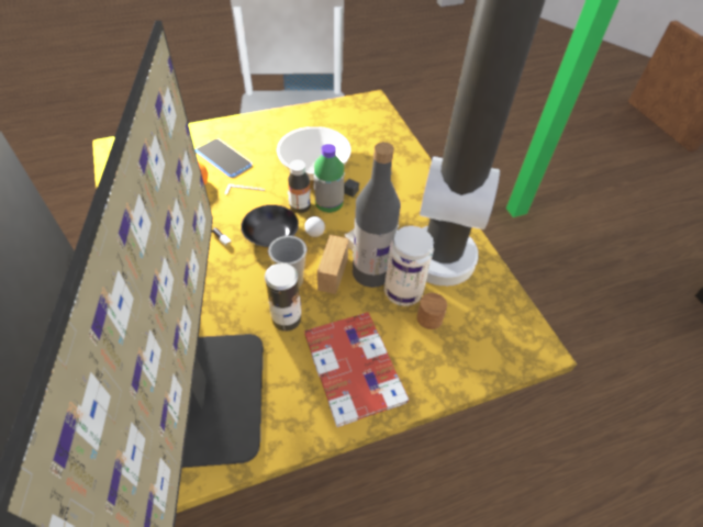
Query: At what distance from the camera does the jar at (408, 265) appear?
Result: Around 82.9cm.
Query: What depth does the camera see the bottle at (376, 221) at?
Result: Approximately 81.1cm.
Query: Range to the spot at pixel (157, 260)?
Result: I'd estimate 55.3cm.
